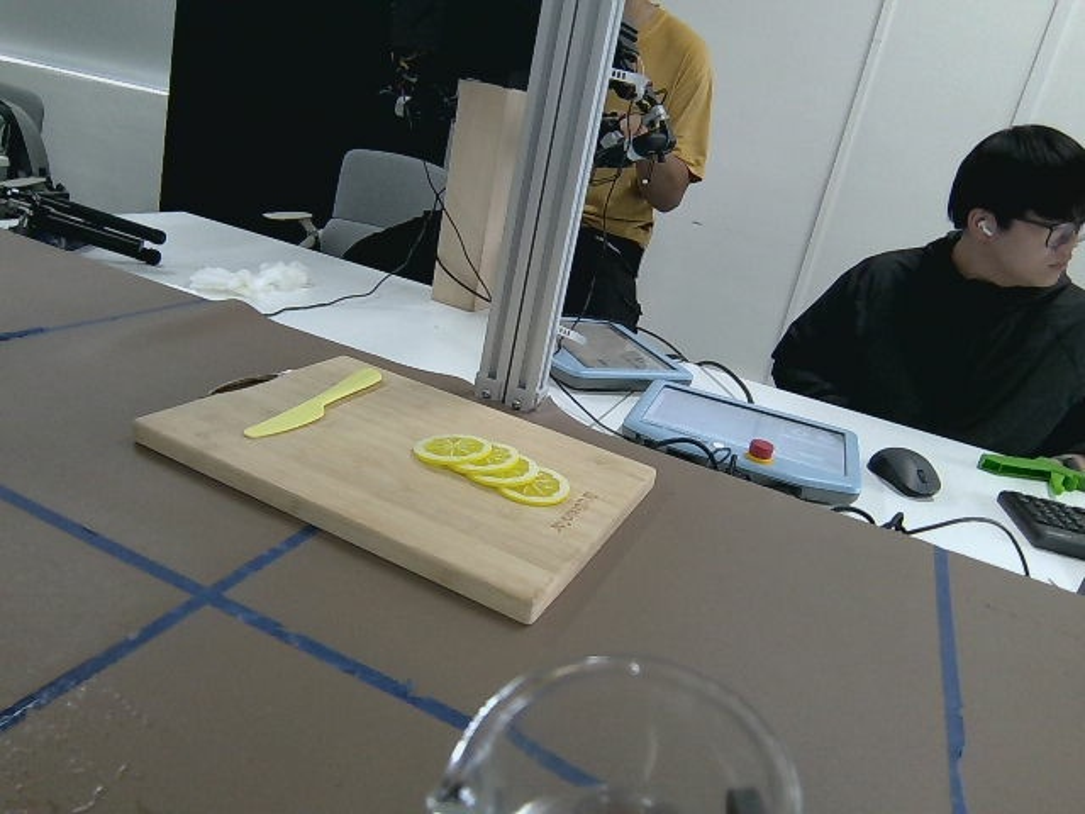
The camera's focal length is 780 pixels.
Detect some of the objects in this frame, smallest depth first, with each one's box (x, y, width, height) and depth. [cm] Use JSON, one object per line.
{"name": "clear glass beaker", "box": [427, 656, 375, 158], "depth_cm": 38.6}
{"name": "wooden cutting board", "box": [134, 356, 520, 268], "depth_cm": 55.0}
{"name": "lemon slice", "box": [498, 468, 72, 37], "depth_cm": 57.8}
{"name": "lemon slice", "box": [466, 454, 75, 34], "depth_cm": 58.3}
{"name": "lemon slice", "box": [451, 443, 69, 32], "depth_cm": 59.2}
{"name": "lemon slice", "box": [412, 434, 81, 32], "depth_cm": 59.7}
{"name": "yellow knife", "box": [244, 368, 137, 70], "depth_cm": 62.5}
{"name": "black keyboard", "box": [997, 490, 88, 70], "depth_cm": 96.9}
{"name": "black computer mouse", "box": [868, 448, 73, 49], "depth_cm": 103.1}
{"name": "green plastic object", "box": [978, 453, 107, 42], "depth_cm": 114.4}
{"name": "black tripod", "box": [0, 181, 166, 84], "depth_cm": 125.2}
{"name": "white crumpled tissue", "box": [190, 261, 122, 36], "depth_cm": 138.2}
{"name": "gray office chair", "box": [264, 149, 184, 107], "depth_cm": 262.0}

